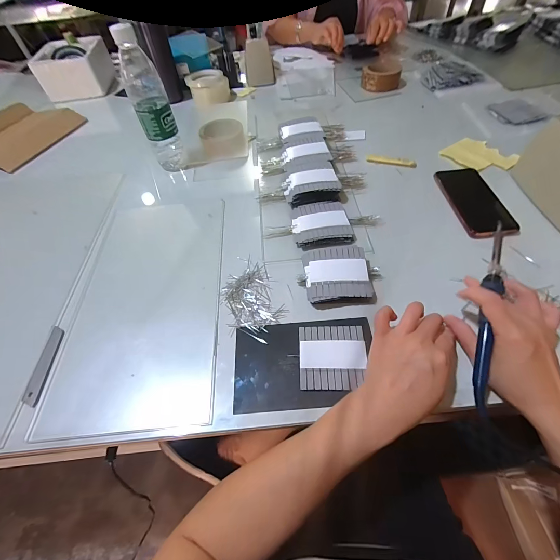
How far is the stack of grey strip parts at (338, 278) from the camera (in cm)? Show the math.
Edges: (305, 277), (368, 270)
Actual size ≈ 8.9 cm
Size in the image = √((368 - 305)² + (277 - 270)²) = 63 px
Focal length ≈ 290 px
Depth = focal length × actual size / size in the image = 290 × 8.9 / 63 = 41.0 cm
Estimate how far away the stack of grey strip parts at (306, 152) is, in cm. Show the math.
Edges: (280, 158), (329, 149)
Actual size ≈ 9.9 cm
Size in the image = √((329 - 280)² + (158 - 149)²) = 50 px
Depth = focal length × actual size / size in the image = 290 × 9.9 / 50 = 57.4 cm
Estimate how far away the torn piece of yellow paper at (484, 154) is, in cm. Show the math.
Edges: (444, 148), (515, 164)
Actual size ≈ 13.9 cm
Size in the image = √((515 - 444)² + (164 - 148)²) = 73 px
Depth = focal length × actual size / size in the image = 290 × 13.9 / 73 = 55.2 cm
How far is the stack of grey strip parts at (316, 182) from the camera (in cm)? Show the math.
Edges: (283, 189), (340, 180)
Actual size ≈ 10.3 cm
Size in the image = √((340 - 283)² + (189 - 180)²) = 58 px
Depth = focal length × actual size / size in the image = 290 × 10.3 / 58 = 51.5 cm
